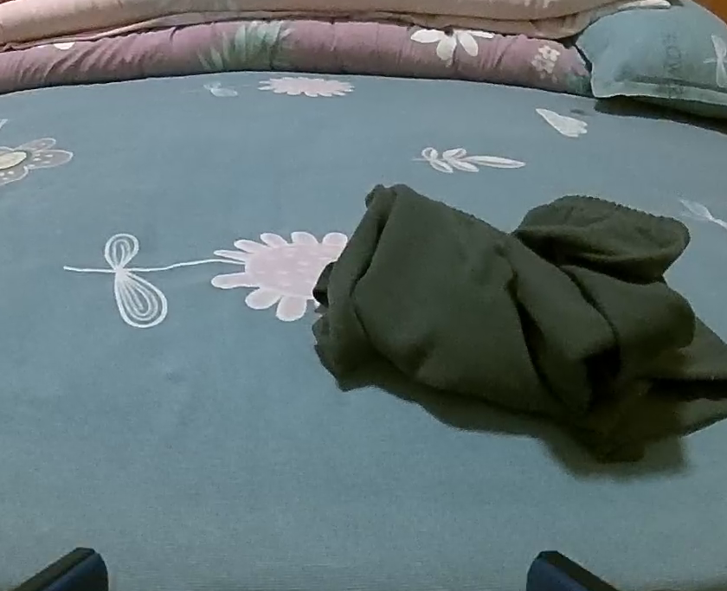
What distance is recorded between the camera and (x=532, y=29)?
1100 millimetres

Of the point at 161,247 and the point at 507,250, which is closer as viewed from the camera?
the point at 507,250

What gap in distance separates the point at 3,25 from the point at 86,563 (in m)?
1.241

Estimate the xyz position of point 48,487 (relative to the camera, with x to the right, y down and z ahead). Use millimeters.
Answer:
(-153, 90, 277)

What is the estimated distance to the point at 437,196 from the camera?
23.62 inches

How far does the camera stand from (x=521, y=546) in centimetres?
27.0

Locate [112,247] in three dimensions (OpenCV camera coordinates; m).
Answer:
(-0.195, -0.042, 0.482)

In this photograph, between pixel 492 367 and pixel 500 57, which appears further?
pixel 500 57

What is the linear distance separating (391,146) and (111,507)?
549 millimetres

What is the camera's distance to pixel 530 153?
74.1 cm

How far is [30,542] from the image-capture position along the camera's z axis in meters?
0.249

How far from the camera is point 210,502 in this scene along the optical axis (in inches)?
11.03

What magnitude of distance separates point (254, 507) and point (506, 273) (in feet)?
0.578

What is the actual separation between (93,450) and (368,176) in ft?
1.348

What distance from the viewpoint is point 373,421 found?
333mm

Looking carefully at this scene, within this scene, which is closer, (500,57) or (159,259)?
(159,259)

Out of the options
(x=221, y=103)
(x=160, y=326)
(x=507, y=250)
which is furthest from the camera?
(x=221, y=103)

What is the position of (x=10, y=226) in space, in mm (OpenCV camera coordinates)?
(-314, -73, 520)

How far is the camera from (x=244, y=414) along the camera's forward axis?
330 mm

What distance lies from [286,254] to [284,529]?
251mm

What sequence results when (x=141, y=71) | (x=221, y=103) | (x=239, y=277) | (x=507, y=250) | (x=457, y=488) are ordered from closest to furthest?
(x=457, y=488) → (x=507, y=250) → (x=239, y=277) → (x=221, y=103) → (x=141, y=71)

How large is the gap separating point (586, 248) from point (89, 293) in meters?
0.322

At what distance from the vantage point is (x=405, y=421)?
33.3cm
